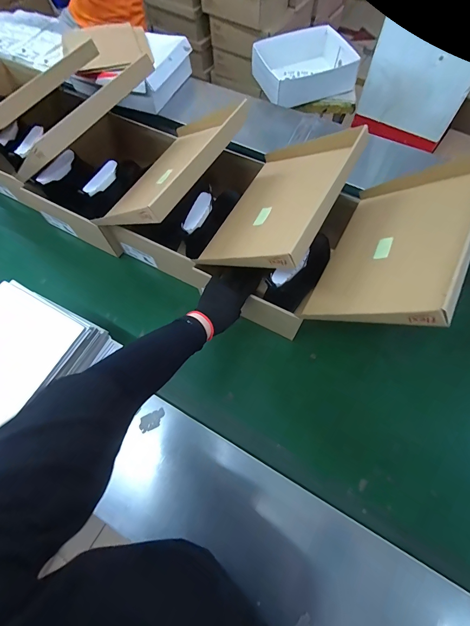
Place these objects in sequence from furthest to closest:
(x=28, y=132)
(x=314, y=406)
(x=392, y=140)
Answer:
(x=392, y=140), (x=28, y=132), (x=314, y=406)

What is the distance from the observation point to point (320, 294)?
603 millimetres

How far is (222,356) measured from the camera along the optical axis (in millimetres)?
723

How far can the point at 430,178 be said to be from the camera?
617 mm

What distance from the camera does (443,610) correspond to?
52.7cm

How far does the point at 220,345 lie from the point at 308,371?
21.0 cm

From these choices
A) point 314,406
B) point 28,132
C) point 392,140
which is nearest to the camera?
point 314,406

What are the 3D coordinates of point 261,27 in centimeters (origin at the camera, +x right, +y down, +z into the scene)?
(12.9, -137.6, 150.2)

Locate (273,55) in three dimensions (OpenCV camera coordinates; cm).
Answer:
(15.4, -102.2, 123.9)

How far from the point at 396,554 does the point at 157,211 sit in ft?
2.70

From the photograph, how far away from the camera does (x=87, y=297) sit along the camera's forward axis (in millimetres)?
807

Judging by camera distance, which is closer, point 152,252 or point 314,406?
point 314,406

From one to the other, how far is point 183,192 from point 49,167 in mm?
389

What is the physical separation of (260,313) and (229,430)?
0.27m

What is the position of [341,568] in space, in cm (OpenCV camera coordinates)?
(23.6, 56.8, 69.2)

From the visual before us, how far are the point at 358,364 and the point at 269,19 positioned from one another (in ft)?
5.81

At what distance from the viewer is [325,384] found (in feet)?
2.31

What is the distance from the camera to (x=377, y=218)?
2.088ft

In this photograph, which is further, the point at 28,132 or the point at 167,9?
the point at 167,9

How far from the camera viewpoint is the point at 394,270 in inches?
21.03

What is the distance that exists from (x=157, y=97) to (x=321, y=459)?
3.815 ft

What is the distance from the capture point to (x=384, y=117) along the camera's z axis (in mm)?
1512

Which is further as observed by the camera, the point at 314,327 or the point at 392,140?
the point at 392,140
